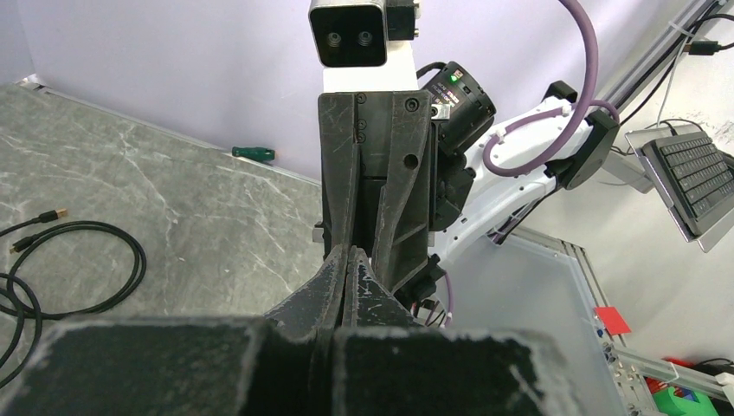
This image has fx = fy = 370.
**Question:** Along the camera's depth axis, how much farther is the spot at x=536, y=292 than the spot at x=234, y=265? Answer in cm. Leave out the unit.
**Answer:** 21.7

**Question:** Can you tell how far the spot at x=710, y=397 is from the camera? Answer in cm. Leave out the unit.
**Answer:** 75.3

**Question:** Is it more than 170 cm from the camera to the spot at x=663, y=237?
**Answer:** No

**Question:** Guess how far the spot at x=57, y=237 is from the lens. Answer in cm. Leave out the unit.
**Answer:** 50.9

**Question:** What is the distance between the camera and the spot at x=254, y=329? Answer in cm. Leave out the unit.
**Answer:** 3.6

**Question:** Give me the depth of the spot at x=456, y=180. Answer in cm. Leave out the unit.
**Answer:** 34.7

